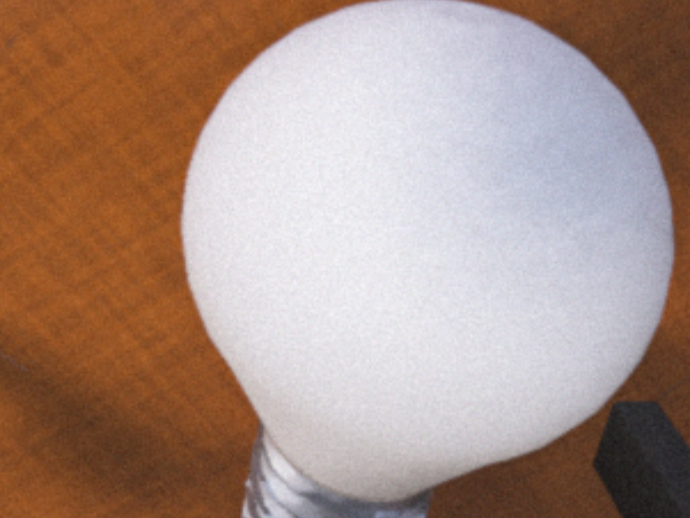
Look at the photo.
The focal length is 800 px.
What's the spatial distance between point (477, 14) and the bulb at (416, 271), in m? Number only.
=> 0.030
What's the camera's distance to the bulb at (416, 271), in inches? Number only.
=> 3.0
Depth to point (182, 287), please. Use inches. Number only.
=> 5.4
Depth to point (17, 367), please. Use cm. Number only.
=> 14.1
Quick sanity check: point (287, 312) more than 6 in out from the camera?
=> No.
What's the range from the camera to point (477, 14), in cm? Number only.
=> 8.7
